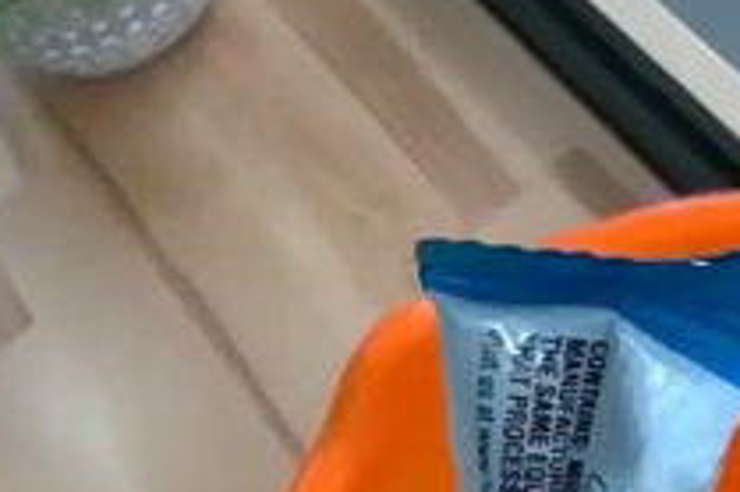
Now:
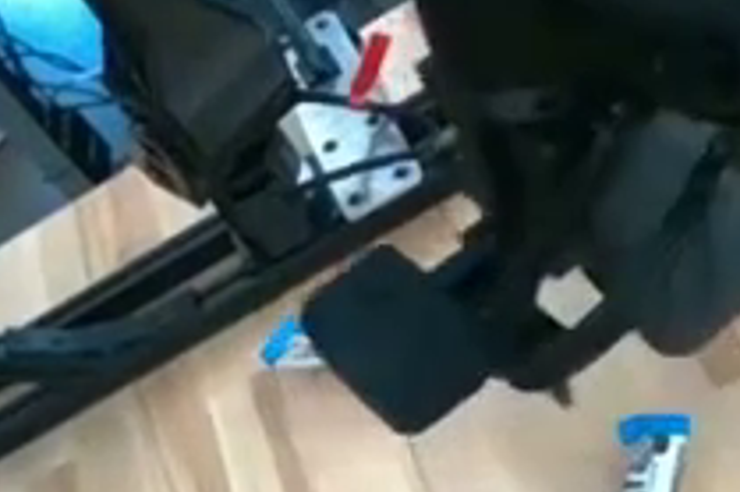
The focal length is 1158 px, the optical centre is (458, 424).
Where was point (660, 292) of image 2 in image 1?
moved
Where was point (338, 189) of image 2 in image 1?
out of view
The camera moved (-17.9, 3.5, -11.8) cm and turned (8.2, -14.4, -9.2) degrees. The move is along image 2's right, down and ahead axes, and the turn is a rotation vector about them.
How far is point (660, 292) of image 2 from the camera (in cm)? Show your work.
Match in image 1: it moved, so can't triangulate
Estimated depth ≈ 31.8 cm
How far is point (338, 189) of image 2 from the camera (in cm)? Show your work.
Match in image 1: out of view, so can't triangulate
Estimated depth ≈ 66.3 cm
